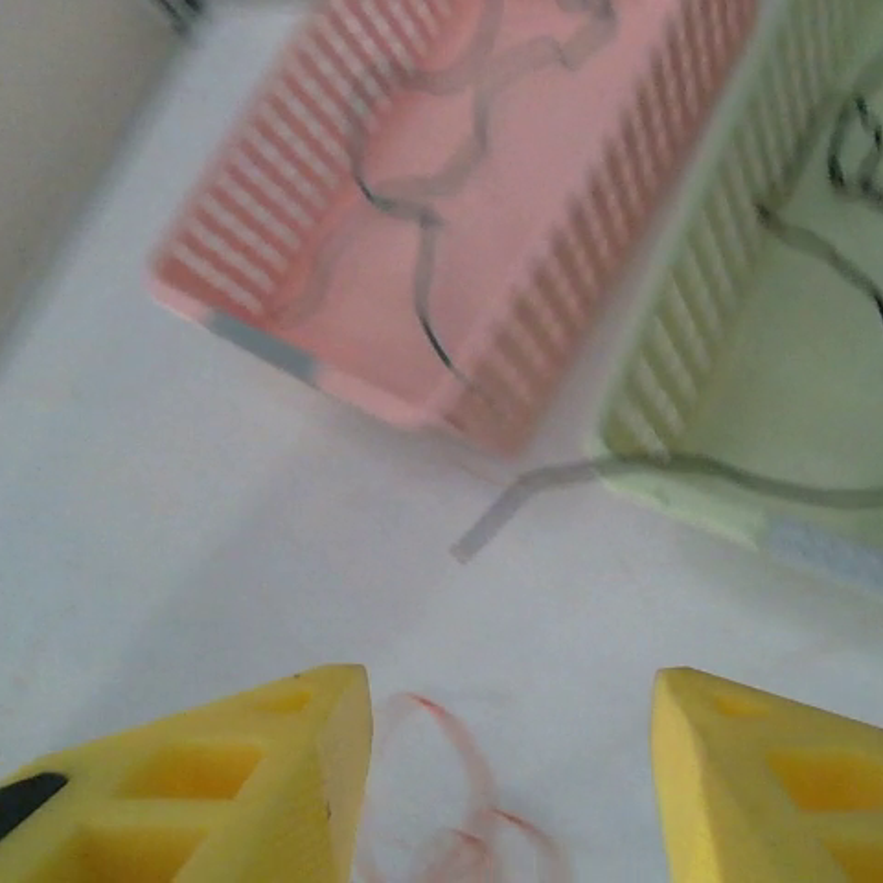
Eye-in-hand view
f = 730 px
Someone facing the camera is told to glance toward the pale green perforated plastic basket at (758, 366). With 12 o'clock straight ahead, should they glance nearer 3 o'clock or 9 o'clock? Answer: 9 o'clock
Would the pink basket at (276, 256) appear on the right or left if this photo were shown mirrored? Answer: right
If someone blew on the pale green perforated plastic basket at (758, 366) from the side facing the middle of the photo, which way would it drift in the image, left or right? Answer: right
